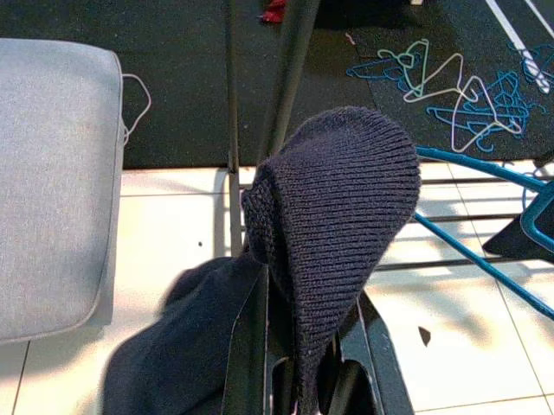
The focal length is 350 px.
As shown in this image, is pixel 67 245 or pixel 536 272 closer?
pixel 67 245

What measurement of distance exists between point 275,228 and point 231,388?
32 millimetres

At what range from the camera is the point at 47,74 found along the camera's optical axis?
596 millimetres

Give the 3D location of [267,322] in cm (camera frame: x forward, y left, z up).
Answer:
(6.8, 0.2, -2.3)

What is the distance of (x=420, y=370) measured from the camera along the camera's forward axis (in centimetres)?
78.8

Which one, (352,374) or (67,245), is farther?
(67,245)

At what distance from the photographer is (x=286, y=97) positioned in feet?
0.899

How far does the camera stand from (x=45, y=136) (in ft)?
1.746

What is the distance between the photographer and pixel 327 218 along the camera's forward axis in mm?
70

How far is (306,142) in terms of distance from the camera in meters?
0.093

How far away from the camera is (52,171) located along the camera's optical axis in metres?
0.504

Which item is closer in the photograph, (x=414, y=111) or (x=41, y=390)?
(x=41, y=390)

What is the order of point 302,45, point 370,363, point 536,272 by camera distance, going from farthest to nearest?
point 536,272, point 302,45, point 370,363

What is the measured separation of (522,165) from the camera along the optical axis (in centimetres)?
116.7

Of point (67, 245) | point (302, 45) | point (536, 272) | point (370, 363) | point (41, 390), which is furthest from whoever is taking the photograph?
point (536, 272)

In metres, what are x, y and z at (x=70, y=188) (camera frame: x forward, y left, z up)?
(0.499, 0.296, 0.024)

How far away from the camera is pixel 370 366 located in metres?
0.065

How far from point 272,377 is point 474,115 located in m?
1.411

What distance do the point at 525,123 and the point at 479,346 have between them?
0.861 m

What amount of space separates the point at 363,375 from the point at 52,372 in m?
0.842

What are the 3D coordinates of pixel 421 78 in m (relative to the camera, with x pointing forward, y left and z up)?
(1.296, -0.526, 0.470)

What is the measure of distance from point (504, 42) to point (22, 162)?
5.781ft

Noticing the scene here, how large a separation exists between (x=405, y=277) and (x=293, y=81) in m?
0.760
